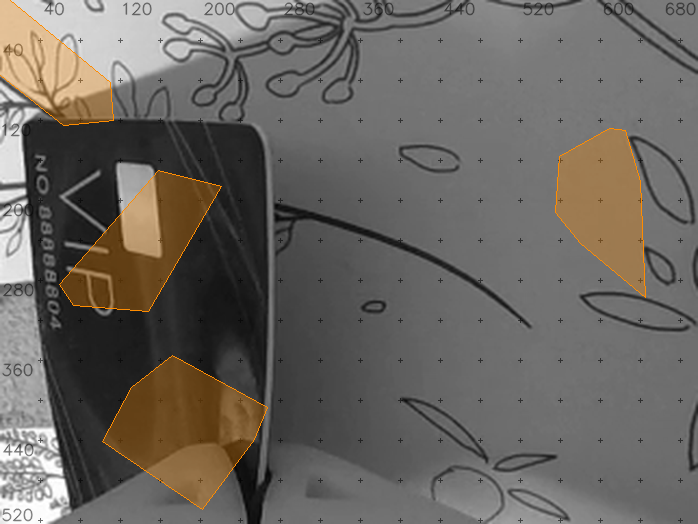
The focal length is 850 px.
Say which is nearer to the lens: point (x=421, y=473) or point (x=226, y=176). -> point (x=226, y=176)
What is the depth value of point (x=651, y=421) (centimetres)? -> 10.0
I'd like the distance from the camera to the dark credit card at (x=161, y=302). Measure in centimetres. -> 9.7
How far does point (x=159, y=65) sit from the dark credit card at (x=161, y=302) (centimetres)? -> 3.1
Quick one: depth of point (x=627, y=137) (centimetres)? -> 9.2
